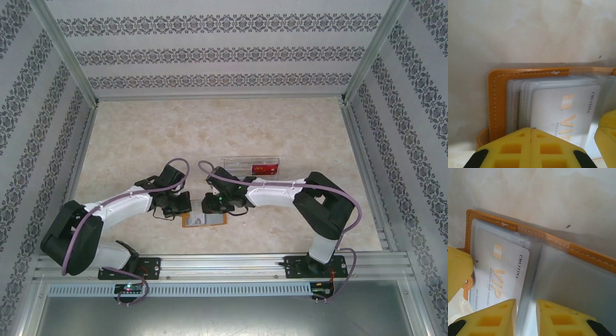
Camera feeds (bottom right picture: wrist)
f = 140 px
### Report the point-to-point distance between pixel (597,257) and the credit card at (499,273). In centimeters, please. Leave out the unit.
6.9

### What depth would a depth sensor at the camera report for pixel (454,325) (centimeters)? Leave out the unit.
5.9

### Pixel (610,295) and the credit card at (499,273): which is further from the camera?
credit card at (499,273)

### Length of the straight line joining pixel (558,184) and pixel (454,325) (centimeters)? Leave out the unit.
9.4

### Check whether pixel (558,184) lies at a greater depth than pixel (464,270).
no

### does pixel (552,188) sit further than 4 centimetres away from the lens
yes

